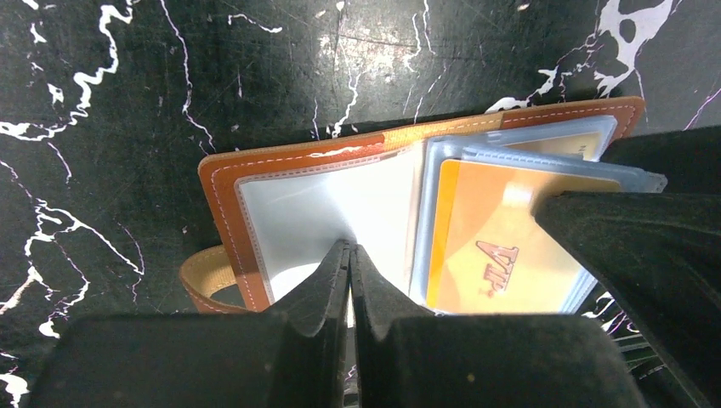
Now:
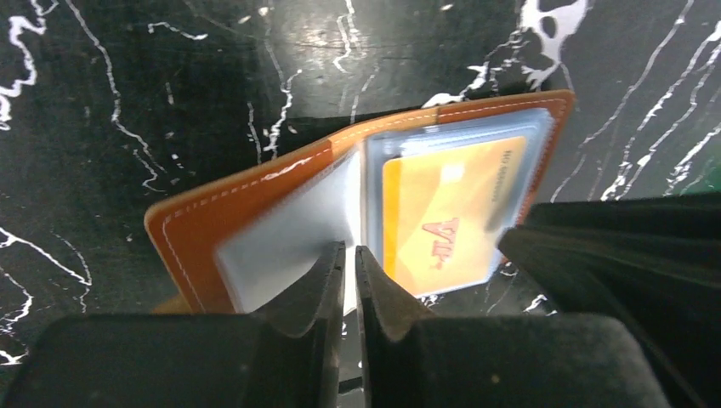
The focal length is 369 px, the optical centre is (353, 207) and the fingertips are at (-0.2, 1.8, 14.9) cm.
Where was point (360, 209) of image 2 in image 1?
[410, 212]
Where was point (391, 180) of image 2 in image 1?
[446, 184]
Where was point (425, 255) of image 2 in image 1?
[476, 277]
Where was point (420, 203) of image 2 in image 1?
[475, 215]
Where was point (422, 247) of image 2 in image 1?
[472, 267]
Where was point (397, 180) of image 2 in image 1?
[453, 184]
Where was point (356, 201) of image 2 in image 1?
[408, 204]
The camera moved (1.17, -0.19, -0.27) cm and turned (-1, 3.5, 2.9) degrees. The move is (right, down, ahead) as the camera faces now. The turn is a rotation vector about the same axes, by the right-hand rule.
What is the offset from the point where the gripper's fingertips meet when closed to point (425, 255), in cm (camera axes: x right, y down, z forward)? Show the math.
In image 1: (476, 277)
Lens distortion: small
With the camera's turn undone = (476, 277) rotated by (1, -3.5, -2.9) degrees = (454, 264)
Shift in x = 454 - 425 = 29 px
Pixels from centre = 454 - 353 = 101 px
Depth = (focal length * move right - pixels from centre * move ahead) / shift = (369 * 1.17 - 101 * (-0.27)) / 29 = (431.73 - (-27.27)) / 29 = 459 / 29 = 15.8 cm
Right of the camera = (x - centre x) * depth / focal length = (425 - 353) * 15.8 / 369 = 3.1 cm
Down from the camera = (y - centre y) * depth / focal length = (255 - 207) * 15.8 / 369 = 2.1 cm
Offset = (right, down, depth) - fingertips = (3.1, 2.1, 15.8) - (-0.2, 1.8, 14.9) = (3.3, 0.3, 0.9) cm
Between the fingers? maybe
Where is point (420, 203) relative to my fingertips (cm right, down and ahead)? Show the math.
In image 1: (475, 215)
Lens distortion: small
With the camera's turn undone = (475, 215) rotated by (1, -3.5, -2.9) degrees = (451, 203)
Shift in x = 451 - 420 = 31 px
Pixels from centre = 451 - 353 = 98 px
Depth = (focal length * move right - pixels from centre * move ahead) / shift = (369 * 1.17 - 98 * (-0.27)) / 31 = (431.73 - (-26.46)) / 31 = 458.19 / 31 = 14.8 cm
Right of the camera = (x - centre x) * depth / focal length = (420 - 353) * 14.8 / 369 = 2.7 cm
Down from the camera = (y - centre y) * depth / focal length = (203 - 207) * 14.8 / 369 = -0.2 cm
Offset = (right, down, depth) - fingertips = (2.7, -0.2, 14.8) - (-0.2, 1.8, 14.9) = (2.9, -2.0, -0.1) cm
Between the fingers? maybe
